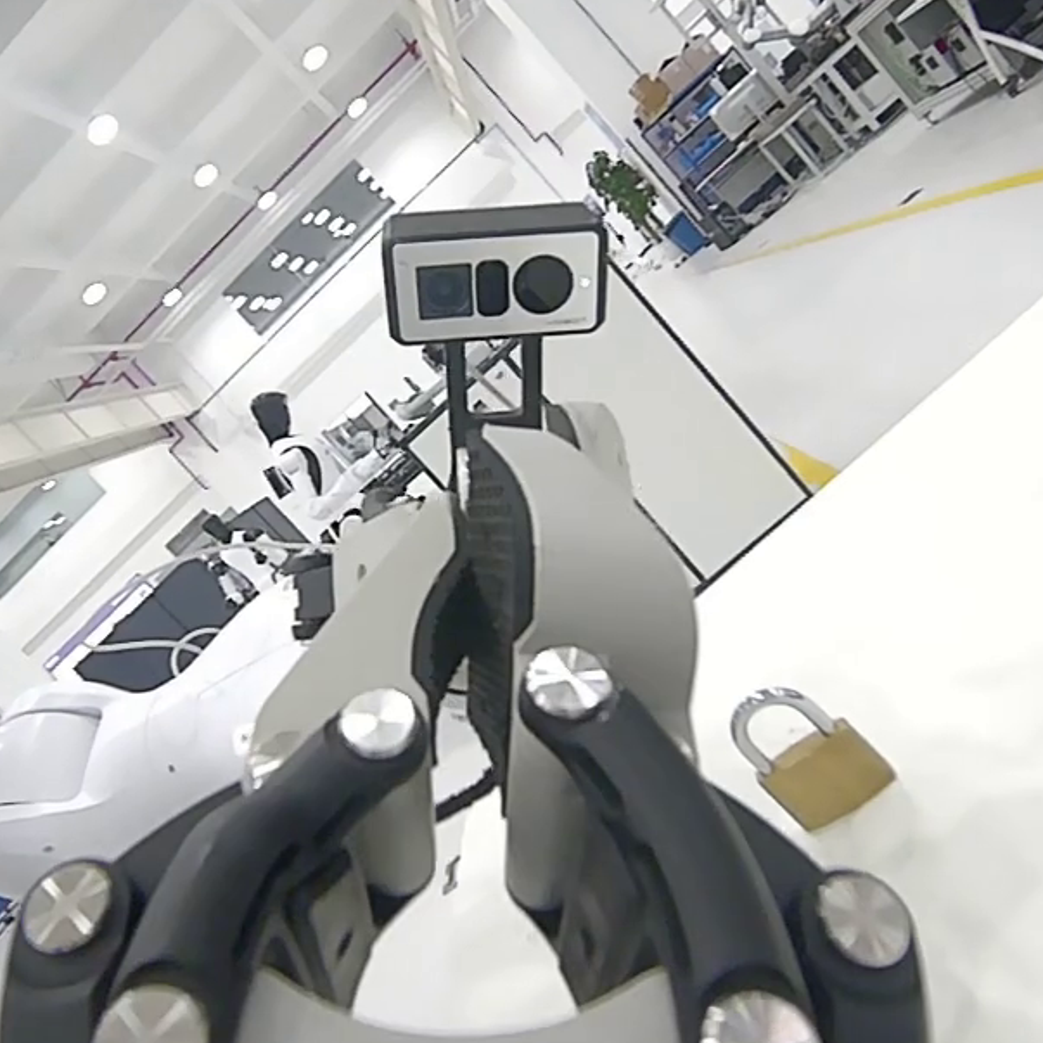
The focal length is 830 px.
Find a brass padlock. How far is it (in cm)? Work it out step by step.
Pixel: (832, 767)
Edges: (768, 790), (839, 719)
Size in pixels = √((839 − 768)² + (790 − 719)²) = 100 px
Real size ≈ 4.0 cm
Distance = focal length × real size ÷ size in pixels = 830 × 4.0 ÷ 100 = 33.2 cm
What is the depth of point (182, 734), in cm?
46.2
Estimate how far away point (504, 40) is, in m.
6.171
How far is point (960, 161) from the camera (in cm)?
382.6
